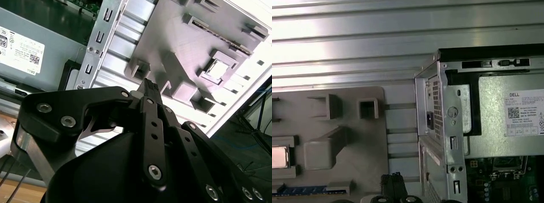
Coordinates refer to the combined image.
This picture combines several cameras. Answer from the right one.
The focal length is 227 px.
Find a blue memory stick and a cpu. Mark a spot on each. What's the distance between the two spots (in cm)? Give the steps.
Blue memory stick: at (311, 189), depth ≈ 35.0 cm
Cpu: at (277, 157), depth ≈ 35.2 cm
Offset in the image plane ≈ 7.3 cm
Depth offset = 35.2 - 35.0 = 0.2 cm
Straight-line distance = sqrt(offset in the image plane^2 + depth offset^2) = sqrt(7.3^2 + 0.2^2) = 7.3 cm
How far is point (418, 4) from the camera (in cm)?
37.6
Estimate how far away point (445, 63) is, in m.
0.203
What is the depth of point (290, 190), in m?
0.349
